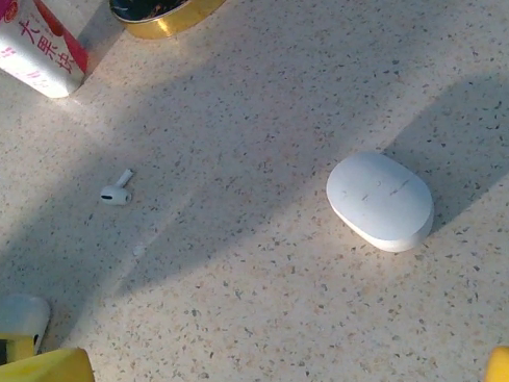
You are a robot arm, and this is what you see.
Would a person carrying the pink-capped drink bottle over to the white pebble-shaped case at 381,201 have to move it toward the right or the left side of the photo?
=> right
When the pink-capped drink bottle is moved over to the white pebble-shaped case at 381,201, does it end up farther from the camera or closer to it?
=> closer
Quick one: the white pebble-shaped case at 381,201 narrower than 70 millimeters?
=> Yep.
